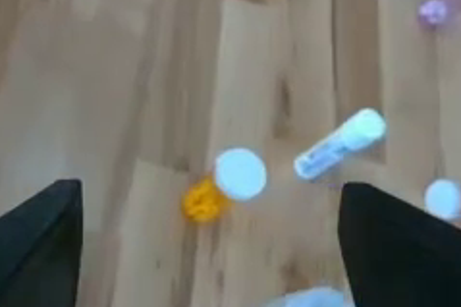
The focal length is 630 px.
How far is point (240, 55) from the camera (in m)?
0.435
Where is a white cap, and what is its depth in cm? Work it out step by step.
Position in the image: (242, 176)
Edges: (215, 174), (265, 174)
Span in the image = 265 - 215 = 50 px
Physical span ~ 2.7 cm
Distance from the camera = focal length * physical span / span in the image = 630 * 2.7 / 50 = 34.0 cm
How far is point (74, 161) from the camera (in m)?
0.361
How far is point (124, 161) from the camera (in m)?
0.372
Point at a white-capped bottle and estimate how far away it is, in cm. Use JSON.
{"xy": [361, 130], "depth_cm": 35.1}
